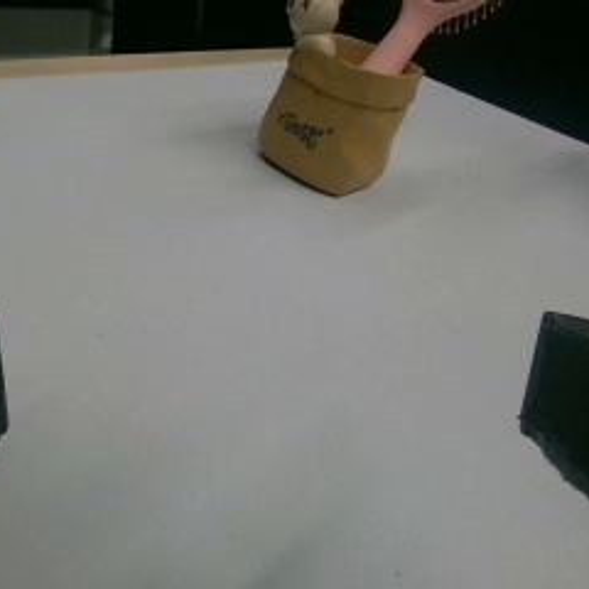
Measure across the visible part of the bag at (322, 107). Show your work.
Physical size ≈ 7.4 cm
Edge pixels: (279, 88), (391, 137)
Size in the image = √((391 − 279)² + (137 − 88)²) = 122 px
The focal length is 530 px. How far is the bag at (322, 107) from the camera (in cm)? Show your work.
Distance from the camera = focal length × physical size ÷ size in the image = 530 × 7.4 ÷ 122 = 32.1 cm
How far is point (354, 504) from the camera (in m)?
0.17
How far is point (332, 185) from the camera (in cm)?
32.7
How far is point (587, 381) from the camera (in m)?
0.08
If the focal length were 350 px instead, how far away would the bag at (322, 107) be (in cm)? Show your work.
Distance from the camera = focal length × physical size ÷ size in the image = 350 × 7.4 ÷ 122 = 21.2 cm
